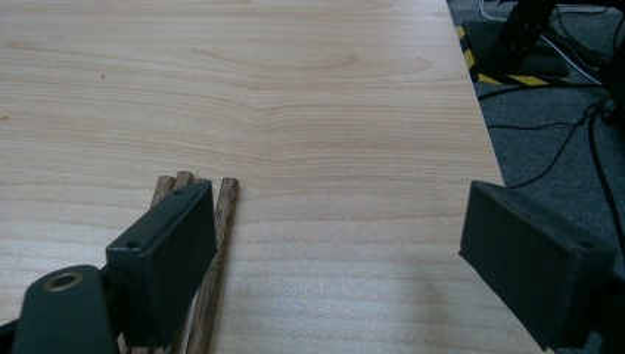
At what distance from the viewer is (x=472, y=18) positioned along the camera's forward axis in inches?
49.62

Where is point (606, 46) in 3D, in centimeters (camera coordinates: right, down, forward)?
(108.7, -47.9, 117.3)

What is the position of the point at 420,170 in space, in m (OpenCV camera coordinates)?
(0.049, -0.003, 0.143)

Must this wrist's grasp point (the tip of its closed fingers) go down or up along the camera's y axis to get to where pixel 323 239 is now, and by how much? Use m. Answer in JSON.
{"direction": "down", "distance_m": 0.018}

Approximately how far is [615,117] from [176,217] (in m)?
1.358

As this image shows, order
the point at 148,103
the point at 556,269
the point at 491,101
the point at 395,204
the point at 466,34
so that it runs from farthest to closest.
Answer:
1. the point at 466,34
2. the point at 491,101
3. the point at 148,103
4. the point at 395,204
5. the point at 556,269

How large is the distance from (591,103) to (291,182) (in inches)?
50.98

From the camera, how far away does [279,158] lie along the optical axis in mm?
147

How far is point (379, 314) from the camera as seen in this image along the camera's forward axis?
10.9 centimetres

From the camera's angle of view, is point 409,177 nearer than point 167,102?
Yes

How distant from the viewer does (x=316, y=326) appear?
4.22 inches

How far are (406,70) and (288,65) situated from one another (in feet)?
0.221

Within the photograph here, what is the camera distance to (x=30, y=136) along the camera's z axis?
0.156 metres

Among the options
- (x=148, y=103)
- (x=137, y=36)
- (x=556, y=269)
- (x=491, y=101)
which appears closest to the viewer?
(x=556, y=269)

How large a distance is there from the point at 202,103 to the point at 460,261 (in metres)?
0.141

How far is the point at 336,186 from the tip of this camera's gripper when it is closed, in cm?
2.6

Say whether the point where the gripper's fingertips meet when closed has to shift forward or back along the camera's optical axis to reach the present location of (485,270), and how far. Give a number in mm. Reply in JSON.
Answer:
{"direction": "back", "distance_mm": 28}

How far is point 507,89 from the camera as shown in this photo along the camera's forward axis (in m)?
1.069

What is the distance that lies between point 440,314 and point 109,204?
0.447 ft

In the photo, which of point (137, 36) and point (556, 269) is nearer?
point (556, 269)

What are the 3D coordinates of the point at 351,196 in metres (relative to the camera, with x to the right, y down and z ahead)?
(0.017, 0.009, 0.135)

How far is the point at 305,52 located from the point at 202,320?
153mm

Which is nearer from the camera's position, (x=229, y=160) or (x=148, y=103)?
(x=229, y=160)

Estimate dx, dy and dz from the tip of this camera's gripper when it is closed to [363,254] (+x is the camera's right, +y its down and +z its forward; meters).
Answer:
(0.011, 0.023, 0.009)

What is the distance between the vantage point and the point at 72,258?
12.1cm

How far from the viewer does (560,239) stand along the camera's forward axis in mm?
62

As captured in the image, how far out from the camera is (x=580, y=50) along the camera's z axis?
1143mm
